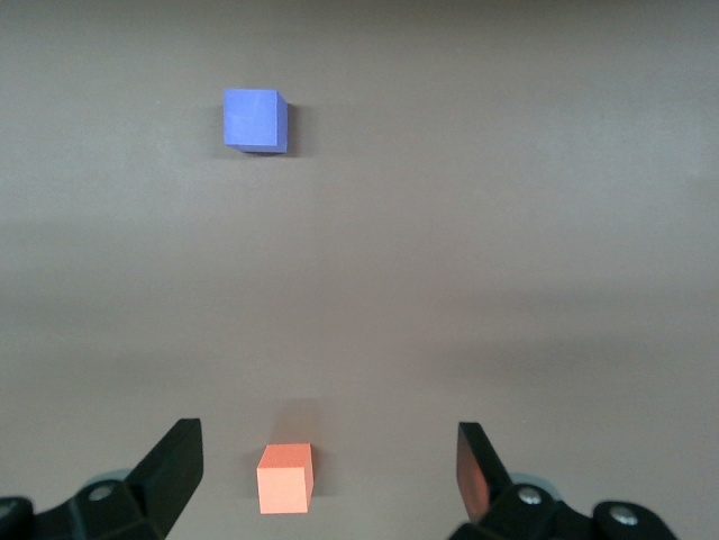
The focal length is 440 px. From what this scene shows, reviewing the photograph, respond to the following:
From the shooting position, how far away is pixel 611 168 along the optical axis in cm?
54.3

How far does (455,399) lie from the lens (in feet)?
1.93

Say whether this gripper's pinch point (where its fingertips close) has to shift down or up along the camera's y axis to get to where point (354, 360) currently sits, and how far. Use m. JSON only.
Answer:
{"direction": "down", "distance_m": 0.059}

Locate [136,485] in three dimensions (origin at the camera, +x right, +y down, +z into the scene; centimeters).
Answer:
(-5.9, 5.6, 11.3)

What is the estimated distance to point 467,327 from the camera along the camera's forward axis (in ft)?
1.88

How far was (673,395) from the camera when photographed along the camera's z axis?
584 millimetres

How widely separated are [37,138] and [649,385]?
2.829ft

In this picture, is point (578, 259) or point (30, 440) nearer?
point (578, 259)

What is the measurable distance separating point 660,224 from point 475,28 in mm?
339

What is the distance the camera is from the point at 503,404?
0.59m

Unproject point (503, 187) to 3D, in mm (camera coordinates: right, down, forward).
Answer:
(179, -107, 548)

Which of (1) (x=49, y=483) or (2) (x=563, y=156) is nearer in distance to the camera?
(2) (x=563, y=156)

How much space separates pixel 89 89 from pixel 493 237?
54.0 cm

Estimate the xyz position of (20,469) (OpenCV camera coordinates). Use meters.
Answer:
(-0.482, 0.279, 0.609)

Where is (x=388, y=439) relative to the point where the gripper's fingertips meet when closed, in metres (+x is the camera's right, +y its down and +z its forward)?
(0.046, 0.171, 0.434)

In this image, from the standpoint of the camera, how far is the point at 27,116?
540mm

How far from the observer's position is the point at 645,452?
1.958 ft

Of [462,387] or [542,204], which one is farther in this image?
[462,387]

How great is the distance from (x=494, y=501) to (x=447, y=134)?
493 millimetres

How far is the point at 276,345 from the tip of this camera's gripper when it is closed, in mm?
431

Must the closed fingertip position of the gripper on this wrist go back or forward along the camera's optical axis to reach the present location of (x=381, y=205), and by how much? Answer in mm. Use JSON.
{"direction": "forward", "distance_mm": 389}

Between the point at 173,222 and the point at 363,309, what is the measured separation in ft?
0.89

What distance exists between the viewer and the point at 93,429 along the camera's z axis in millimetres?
600

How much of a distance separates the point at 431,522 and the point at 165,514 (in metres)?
0.59

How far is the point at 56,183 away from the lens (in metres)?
0.55
